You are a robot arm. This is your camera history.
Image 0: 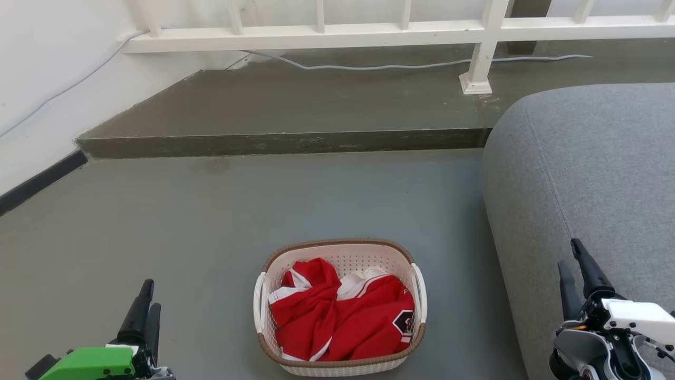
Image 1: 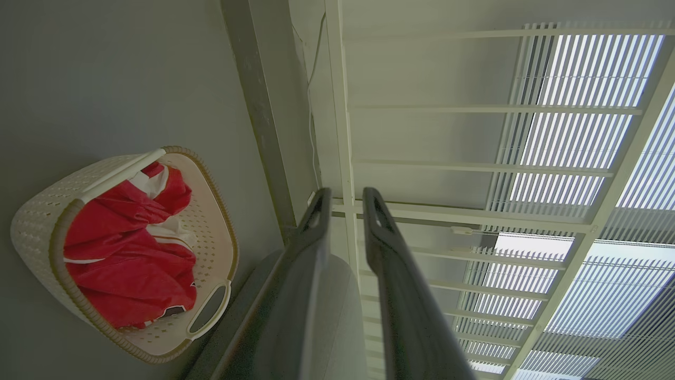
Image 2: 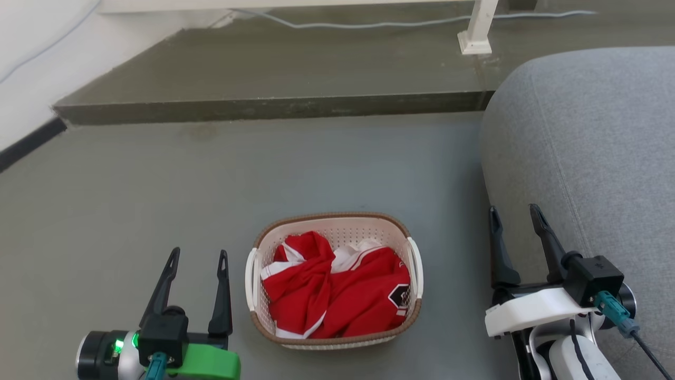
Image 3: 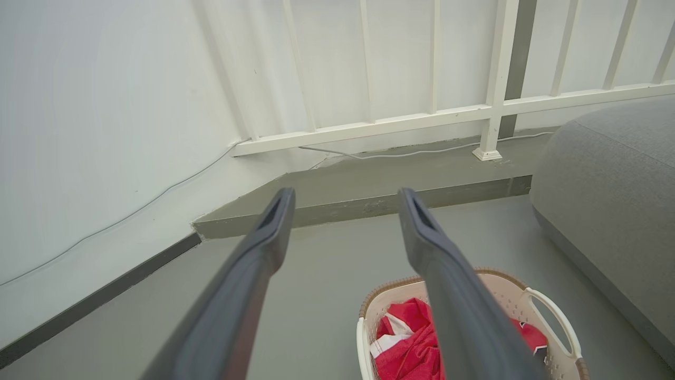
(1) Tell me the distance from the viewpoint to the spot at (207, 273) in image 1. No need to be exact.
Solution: 49 cm
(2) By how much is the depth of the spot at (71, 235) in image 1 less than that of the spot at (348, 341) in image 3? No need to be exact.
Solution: 21 cm
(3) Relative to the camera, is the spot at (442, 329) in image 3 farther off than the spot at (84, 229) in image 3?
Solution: No
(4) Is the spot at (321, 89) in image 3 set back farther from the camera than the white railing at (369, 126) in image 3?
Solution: Yes
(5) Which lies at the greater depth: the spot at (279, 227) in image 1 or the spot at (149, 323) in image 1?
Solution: The spot at (279, 227) in image 1
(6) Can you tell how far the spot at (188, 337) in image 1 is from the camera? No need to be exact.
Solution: 39 cm
